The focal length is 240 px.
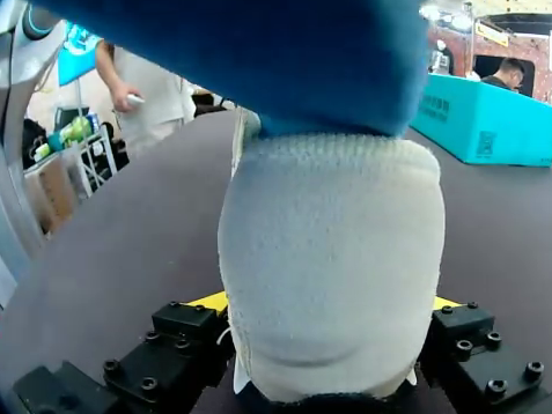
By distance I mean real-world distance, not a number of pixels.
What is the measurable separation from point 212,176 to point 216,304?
0.264 metres

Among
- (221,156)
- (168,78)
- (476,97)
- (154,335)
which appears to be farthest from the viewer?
(168,78)

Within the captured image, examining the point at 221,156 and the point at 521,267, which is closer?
the point at 521,267

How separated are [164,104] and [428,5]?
6.812 m

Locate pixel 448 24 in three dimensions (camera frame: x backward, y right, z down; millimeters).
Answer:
(-3527, 3889, -4534)

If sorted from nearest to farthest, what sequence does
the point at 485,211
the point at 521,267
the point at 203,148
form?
the point at 521,267 < the point at 485,211 < the point at 203,148

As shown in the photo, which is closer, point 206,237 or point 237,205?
point 237,205

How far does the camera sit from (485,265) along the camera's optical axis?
0.454ft

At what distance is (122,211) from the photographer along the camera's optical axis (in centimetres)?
28.3

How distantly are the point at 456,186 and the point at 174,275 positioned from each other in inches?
12.92

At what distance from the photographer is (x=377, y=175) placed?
2.09 inches

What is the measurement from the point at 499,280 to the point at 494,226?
0.083 m

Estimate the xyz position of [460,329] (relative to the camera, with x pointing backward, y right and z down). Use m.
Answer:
(-0.057, 0.059, 0.043)

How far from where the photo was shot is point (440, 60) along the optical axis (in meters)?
3.175

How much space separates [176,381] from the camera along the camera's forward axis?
2.09 inches

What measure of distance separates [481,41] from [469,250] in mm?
6627

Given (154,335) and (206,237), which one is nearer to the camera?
(154,335)

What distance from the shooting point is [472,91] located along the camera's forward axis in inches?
9.86

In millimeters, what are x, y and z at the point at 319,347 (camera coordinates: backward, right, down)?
(-54, 10, 36)

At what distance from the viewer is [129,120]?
771mm

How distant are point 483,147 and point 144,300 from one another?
48.2cm

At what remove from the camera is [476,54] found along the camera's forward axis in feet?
11.076

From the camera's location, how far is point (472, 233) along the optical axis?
17.3 centimetres
